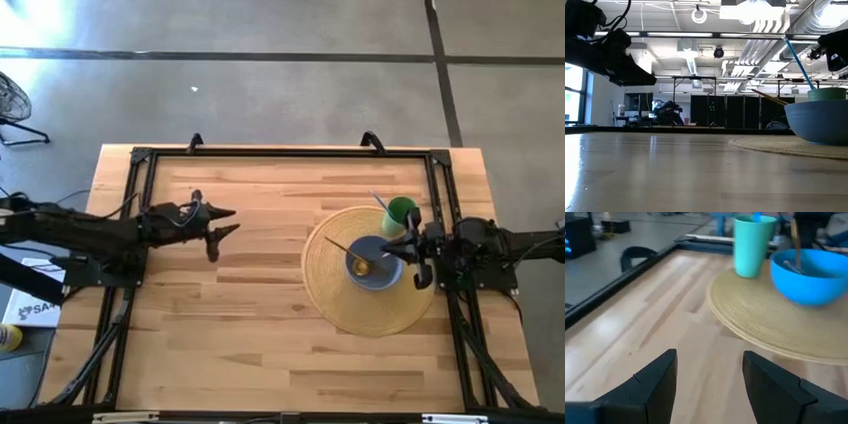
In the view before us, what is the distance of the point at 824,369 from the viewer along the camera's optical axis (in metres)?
0.290

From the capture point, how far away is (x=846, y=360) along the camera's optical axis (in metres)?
0.300

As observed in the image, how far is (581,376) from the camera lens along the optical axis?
277 millimetres

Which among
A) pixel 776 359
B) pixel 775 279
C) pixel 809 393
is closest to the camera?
pixel 809 393

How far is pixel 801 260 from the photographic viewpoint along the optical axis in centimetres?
45.2

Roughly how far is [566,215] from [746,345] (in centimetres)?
392.7

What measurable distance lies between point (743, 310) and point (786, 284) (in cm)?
8.7

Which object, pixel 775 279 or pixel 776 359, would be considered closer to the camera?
pixel 776 359

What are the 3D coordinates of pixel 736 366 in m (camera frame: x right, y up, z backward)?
(0.040, -0.066, -0.295)

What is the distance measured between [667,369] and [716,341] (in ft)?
0.857

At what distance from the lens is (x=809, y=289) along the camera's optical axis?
34.3cm

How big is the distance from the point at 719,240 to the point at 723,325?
1.442ft

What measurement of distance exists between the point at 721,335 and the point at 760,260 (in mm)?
223

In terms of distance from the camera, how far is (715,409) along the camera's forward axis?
0.787 ft

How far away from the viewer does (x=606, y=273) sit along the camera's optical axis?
2.869m

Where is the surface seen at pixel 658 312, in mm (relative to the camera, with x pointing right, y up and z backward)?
(-93, 11, -410)

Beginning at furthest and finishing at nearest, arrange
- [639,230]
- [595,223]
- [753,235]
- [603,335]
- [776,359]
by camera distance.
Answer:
[639,230], [595,223], [753,235], [603,335], [776,359]

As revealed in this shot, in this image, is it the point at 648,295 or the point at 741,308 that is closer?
the point at 741,308

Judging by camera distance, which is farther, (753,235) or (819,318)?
(753,235)

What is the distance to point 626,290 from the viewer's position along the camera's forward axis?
19.31 inches

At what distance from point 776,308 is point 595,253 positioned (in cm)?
384.7

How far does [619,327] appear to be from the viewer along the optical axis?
369 millimetres

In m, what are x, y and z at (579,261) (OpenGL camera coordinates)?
(-1.990, 0.880, -3.245)
